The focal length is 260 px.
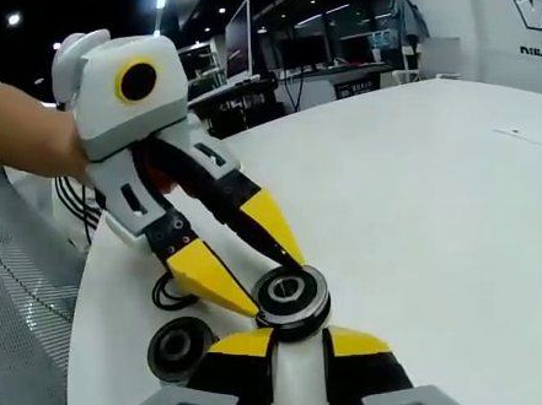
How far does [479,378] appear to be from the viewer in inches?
2.51

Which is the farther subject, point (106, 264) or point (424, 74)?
point (424, 74)

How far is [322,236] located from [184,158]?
0.110 meters

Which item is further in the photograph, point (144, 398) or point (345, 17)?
point (345, 17)

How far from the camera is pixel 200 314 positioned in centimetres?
15.2

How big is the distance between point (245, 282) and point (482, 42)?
2.386m

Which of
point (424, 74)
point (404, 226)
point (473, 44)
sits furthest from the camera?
point (424, 74)

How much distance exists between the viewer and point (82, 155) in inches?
5.66

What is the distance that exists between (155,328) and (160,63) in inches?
6.53

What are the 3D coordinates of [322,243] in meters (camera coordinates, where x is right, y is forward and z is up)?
(0.036, 0.180, -0.029)

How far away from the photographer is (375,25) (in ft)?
8.980

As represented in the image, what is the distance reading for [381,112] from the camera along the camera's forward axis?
46.2 centimetres

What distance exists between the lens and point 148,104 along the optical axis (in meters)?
0.136

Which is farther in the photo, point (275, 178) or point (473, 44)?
point (473, 44)

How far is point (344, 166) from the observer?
11.17 inches

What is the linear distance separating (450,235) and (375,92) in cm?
65.7

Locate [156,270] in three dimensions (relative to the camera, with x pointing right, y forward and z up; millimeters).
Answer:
(-101, 207, -59)

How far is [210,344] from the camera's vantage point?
0.366 ft

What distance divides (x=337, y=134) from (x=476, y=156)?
0.222 meters

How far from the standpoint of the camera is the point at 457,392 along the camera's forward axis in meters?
0.064

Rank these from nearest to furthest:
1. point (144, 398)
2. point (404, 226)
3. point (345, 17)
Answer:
point (144, 398) → point (404, 226) → point (345, 17)

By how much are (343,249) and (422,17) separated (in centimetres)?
251.2

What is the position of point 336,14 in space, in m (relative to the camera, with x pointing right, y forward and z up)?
(0.920, 3.088, 2.867)
